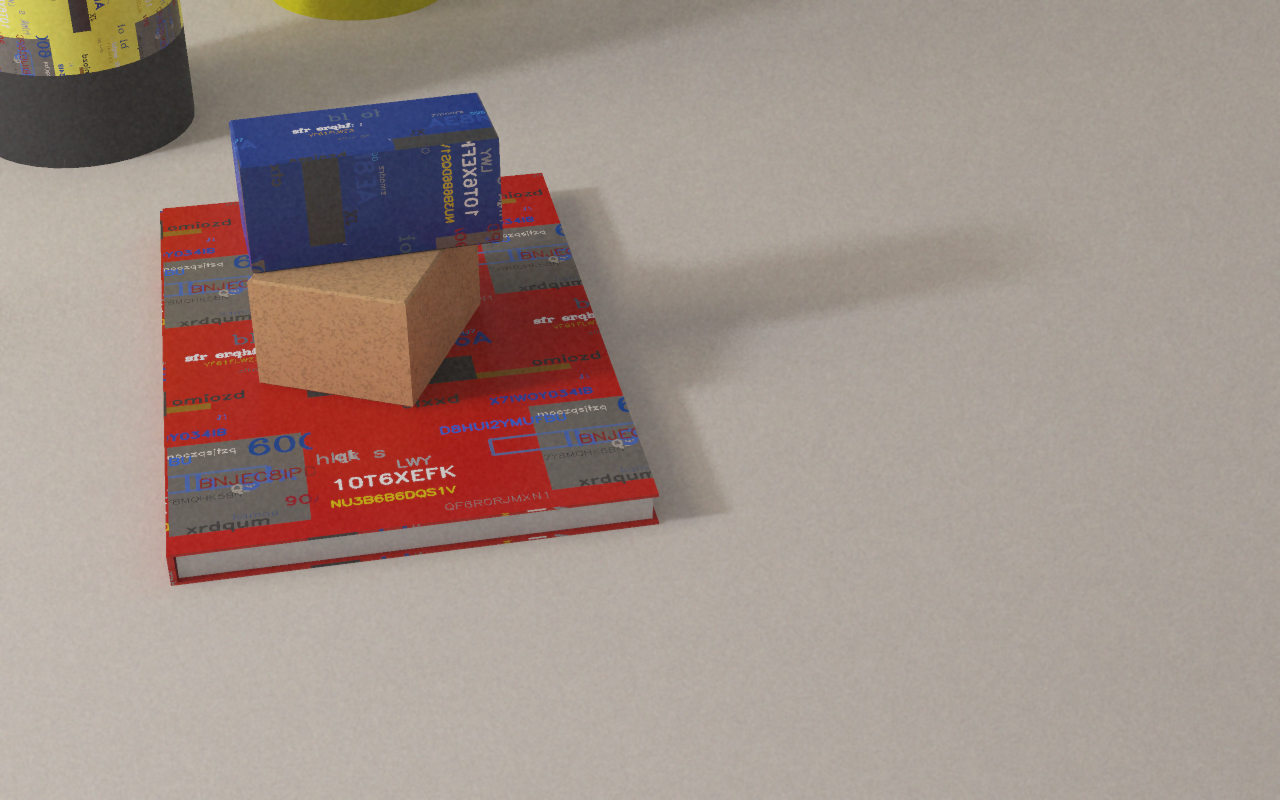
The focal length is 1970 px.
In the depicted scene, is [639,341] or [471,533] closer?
[471,533]

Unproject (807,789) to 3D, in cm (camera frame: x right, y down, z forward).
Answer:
(4.3, 9.9, 50.2)

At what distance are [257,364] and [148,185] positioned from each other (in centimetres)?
17.4

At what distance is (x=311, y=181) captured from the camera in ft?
1.979

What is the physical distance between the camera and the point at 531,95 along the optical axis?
0.841m

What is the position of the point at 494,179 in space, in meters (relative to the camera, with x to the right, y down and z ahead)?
(-0.046, -0.069, 0.620)

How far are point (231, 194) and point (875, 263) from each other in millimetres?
251

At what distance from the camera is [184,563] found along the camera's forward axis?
567 millimetres

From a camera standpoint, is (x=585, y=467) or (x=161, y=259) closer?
(x=585, y=467)

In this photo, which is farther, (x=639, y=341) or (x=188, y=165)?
(x=188, y=165)

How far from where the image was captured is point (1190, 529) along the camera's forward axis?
0.592 m

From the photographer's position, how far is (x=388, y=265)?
621 mm

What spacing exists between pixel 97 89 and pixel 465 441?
0.262 metres

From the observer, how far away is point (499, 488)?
589 millimetres

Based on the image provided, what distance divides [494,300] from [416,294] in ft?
0.233

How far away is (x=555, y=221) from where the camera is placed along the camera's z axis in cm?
72.6

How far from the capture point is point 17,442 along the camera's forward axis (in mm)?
627
